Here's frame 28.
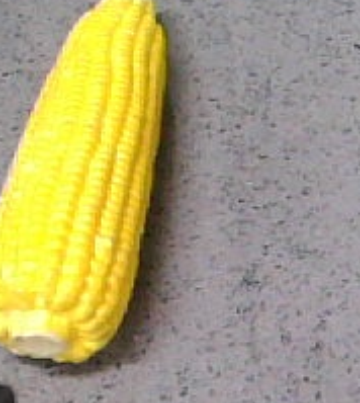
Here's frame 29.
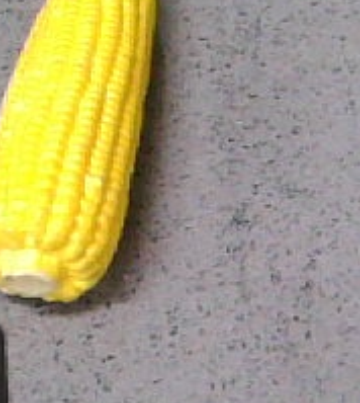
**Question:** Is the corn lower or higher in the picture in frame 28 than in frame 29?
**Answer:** lower

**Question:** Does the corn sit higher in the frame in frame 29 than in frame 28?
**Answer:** yes

